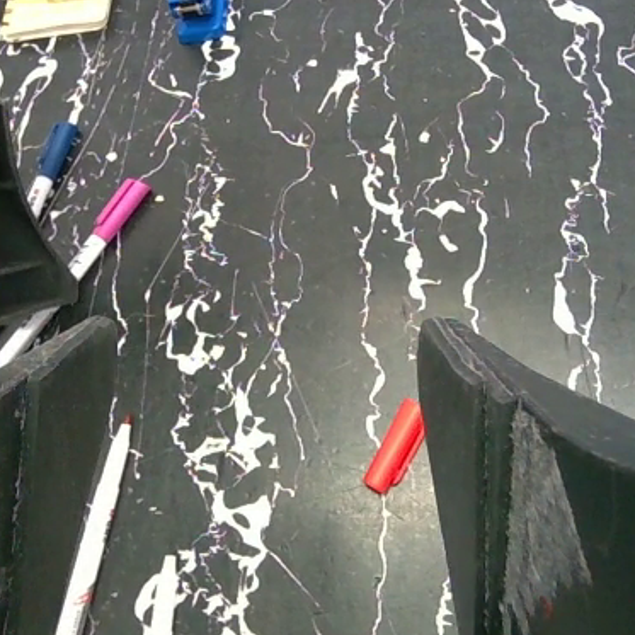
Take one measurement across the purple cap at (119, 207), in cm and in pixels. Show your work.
True size ≈ 3.9 cm
Edge pixels: (98, 235), (140, 181)
Size in the image = √((140 - 98)² + (235 - 181)²) = 68 px
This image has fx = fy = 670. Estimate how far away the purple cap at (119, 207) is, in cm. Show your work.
Distance from the camera = focal length × true size / size in the image = 670 × 3.9 / 68 = 38.4 cm
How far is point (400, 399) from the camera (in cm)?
31.1
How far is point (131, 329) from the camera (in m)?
0.354
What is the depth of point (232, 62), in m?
0.426
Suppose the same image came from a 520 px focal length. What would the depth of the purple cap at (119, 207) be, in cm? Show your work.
Distance from the camera = focal length × true size / size in the image = 520 × 3.9 / 68 = 29.8 cm
